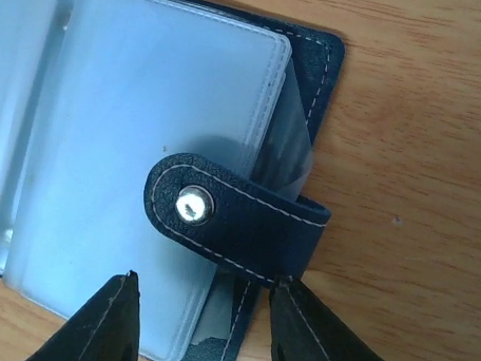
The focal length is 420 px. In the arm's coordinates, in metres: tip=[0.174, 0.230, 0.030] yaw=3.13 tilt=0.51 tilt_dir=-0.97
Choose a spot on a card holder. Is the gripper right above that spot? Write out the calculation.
Card holder: pixel (208, 359)
Where the gripper would land: (222, 275)
Gap right in the image ≈ -0.005 m
Gap up in the image ≈ -0.027 m
Image right, in the arm's axes = (cos(yaw), sin(yaw)) = (cos(3.13), sin(3.13)) = (-1.000, 0.012)
Image up, in the arm's axes = (-sin(yaw), cos(yaw)) = (-0.012, -1.000)
Move = gap right · image right + gap up · image up = -0.005 · (-1.000, 0.012) + (-0.027) · (-0.012, -1.000) = (0.005, 0.027) m
New position = tip + move = (0.174, 0.230) + (0.005, 0.027) = (0.179, 0.257) m
Distance to move = √(0.005² + 0.027²) = 0.027 m
Lined up (within 0.02 m)? 0.027 ≥ 0.02, so no
